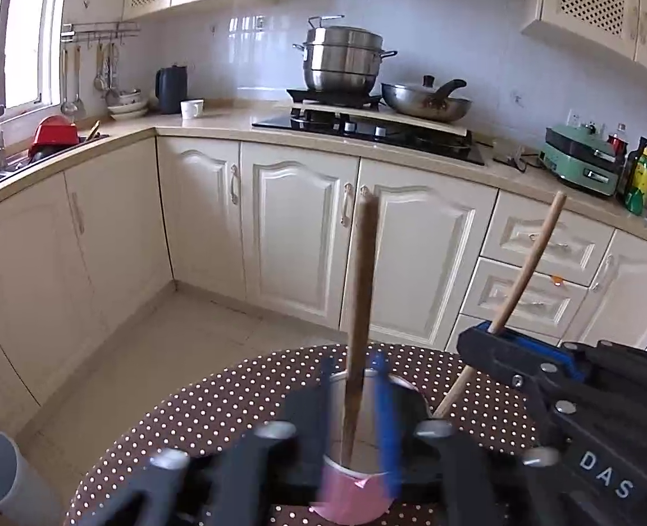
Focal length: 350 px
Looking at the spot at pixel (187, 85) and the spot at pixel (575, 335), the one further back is the spot at pixel (187, 85).
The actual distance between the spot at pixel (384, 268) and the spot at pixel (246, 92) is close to 118.9 centimetres.
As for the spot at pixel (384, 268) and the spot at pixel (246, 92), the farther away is the spot at pixel (246, 92).
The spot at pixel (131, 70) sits 156.6 centimetres from the camera.
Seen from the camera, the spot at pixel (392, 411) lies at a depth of 8.9 centimetres.
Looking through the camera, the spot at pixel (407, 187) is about 98.9 centimetres away.
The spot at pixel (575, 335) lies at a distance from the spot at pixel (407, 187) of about 85.9 centimetres.
